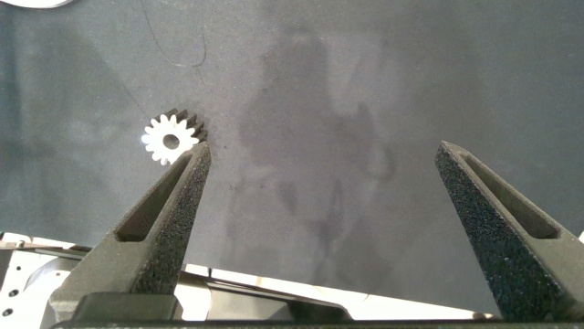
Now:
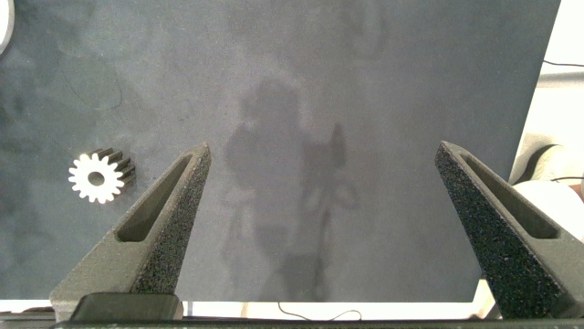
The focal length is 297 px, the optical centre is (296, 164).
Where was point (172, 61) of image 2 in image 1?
[265, 21]
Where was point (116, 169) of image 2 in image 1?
[192, 135]
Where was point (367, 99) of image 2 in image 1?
[472, 91]
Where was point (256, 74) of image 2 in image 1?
[355, 48]
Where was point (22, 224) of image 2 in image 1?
[90, 175]
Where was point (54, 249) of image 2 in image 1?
[117, 203]
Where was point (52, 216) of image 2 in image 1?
[119, 171]
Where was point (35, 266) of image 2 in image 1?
[98, 217]
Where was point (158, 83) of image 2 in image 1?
[246, 45]
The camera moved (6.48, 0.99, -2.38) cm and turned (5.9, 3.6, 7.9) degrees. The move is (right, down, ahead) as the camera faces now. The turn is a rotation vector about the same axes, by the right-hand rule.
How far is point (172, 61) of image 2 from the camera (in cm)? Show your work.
In image 1: (265, 21)
Lens distortion: small
Without the rotation = (265, 21) rotated by (-5.9, -3.6, -7.9) degrees = (231, 62)
Shift in x = 231 − 172 = 59 px
Pixels from centre = 231 − 296 = -65 px
Depth = (focal length × move right − pixels from centre × move ahead) ÷ shift = (297 × 6.48 − (-65) × (-2.38)) ÷ 59 = (1924.56 − 154.7) ÷ 59 = 1769.86 ÷ 59 = 30.0 cm
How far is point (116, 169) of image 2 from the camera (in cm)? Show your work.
In image 1: (192, 135)
Lens distortion: small
Without the rotation = (192, 135) rotated by (-5.9, -3.6, -7.9) degrees = (170, 181)
Shift in x = 170 − 116 = 54 px
Pixels from centre = 170 − 296 = -126 px
Depth = (focal length × move right − pixels from centre × move ahead) ÷ shift = (297 × 6.48 − (-126) × (-2.38)) ÷ 54 = (1924.56 − 299.88) ÷ 54 = 1624.68 ÷ 54 = 30.1 cm
